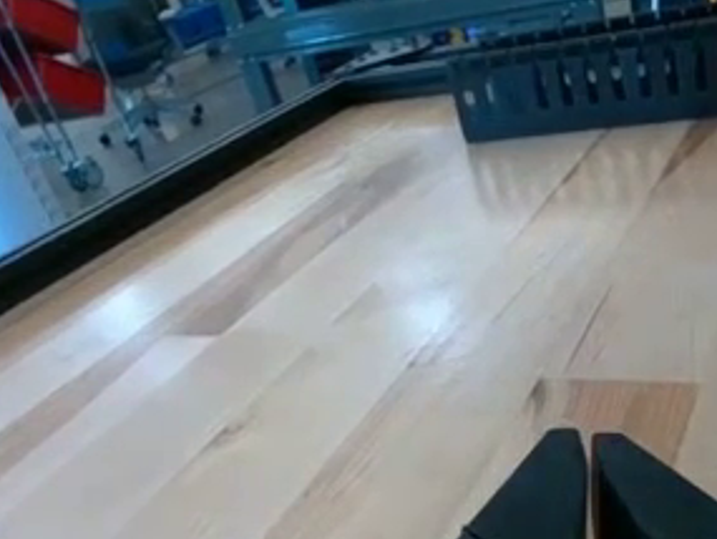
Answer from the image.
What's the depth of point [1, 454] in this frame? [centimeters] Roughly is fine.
30 centimetres

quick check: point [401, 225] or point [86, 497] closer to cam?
point [86, 497]

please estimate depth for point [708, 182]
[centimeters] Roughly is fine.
34 centimetres

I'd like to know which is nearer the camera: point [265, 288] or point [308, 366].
point [308, 366]

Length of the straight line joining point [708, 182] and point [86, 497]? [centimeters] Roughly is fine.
27 centimetres

